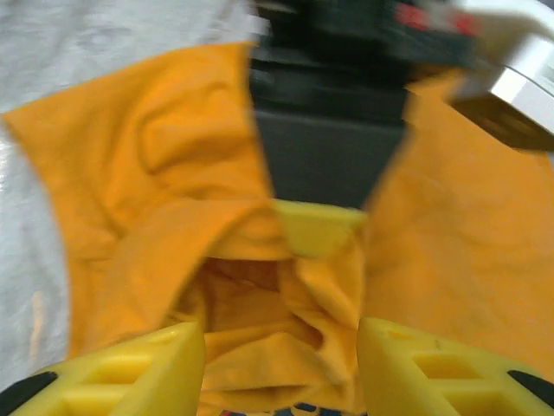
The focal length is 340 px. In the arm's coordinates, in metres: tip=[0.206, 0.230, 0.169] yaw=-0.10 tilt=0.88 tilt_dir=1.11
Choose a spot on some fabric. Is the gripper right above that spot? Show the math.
Fabric: pixel (144, 153)
Spot straight below the gripper: (192, 337)
Offset right in the image ≈ -0.044 m
Offset up in the image ≈ 0.121 m
Image right, in the arm's axes = (cos(yaw), sin(yaw)) = (cos(-0.10), sin(-0.10)) = (0.995, -0.100)
Image up, in the arm's axes = (-sin(yaw), cos(yaw)) = (0.100, 0.995)
Move = offset right × image right + offset up × image up = -0.044 × (0.995, -0.100) + 0.121 × (0.100, 0.995) = (-0.032, 0.125) m
Goal = tip + move = (0.206, 0.230) + (-0.032, 0.125) = (0.174, 0.355) m
Length of the move = √((-0.032)² + 0.125²) = 0.129 m
Lined up (within 0.02 m)? 0.129 ≥ 0.02, so no
